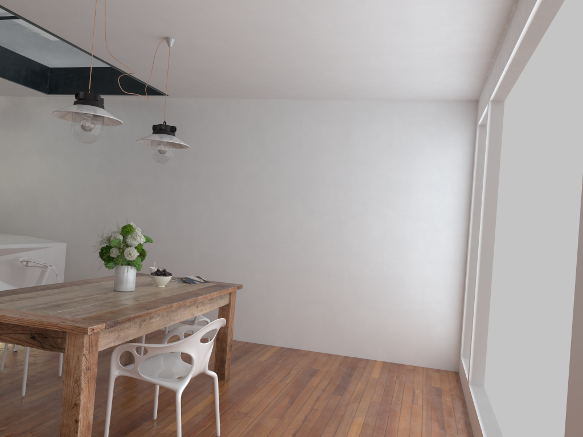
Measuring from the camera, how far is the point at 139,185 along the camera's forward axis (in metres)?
5.54

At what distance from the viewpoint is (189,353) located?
2590 millimetres

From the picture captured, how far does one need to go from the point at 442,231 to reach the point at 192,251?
2.55 meters

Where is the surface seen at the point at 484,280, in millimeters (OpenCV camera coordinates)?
(1408, 451, 3690)

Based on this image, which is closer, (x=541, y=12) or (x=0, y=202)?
(x=541, y=12)

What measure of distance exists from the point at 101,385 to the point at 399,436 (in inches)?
81.6

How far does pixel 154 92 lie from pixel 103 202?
4.45 feet

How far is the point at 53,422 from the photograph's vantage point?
9.54ft

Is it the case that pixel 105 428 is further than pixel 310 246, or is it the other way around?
pixel 310 246

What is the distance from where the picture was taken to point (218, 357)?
3902 millimetres

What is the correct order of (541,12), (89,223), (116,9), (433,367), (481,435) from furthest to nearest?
(89,223) → (433,367) → (116,9) → (481,435) → (541,12)

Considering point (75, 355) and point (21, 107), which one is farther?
point (21, 107)

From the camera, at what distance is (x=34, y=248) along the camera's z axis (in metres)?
4.78

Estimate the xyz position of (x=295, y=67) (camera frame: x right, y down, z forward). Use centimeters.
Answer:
(3, -122, 409)

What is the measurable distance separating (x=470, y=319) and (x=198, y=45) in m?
3.25

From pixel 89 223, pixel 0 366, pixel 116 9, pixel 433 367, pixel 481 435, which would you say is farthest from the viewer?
pixel 89 223

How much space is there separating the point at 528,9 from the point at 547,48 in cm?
389

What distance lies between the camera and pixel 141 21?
3.35 meters

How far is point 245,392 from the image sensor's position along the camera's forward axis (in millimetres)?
3649

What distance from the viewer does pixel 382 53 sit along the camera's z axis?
11.8ft

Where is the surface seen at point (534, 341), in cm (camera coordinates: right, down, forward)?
(266, 135, 552)

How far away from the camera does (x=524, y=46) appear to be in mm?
2627

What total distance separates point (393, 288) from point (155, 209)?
266 centimetres
